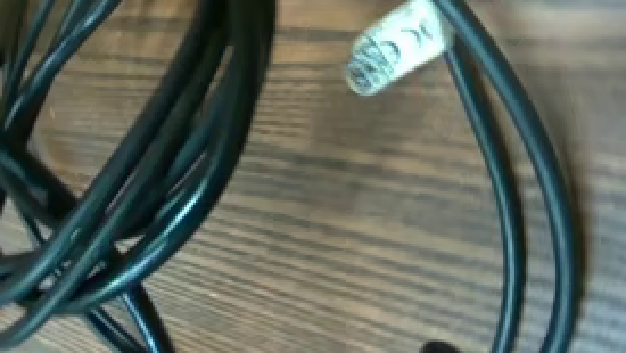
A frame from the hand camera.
Input: From the camera, how far is point [285, 253]?
A) 3 inches
B) 1 inch
C) 2 inches
D) 7 inches
Output: D)
Input: From the camera, how far is point [306, 12]?
A) 6 inches
B) 10 inches
C) 4 inches
Output: A)
Input: From the camera, how far is point [60, 137]?
A) 9 inches
B) 6 inches
Output: A)
Input: From the camera, how far is point [506, 240]?
A) 6 inches
B) 12 inches
Output: A)
Input: From the camera, how far is point [385, 55]? Answer in inches.
Output: 6 inches.
Input: From the camera, how far is point [287, 5]?
A) 5 inches
B) 6 inches
Output: B)
Input: distance from camera to point [490, 274]?
A) 4 inches
B) 6 inches
Output: B)
Input: need distance point [285, 253] to point [490, 274]
A) 2 inches
B) 4 inches
Output: A)
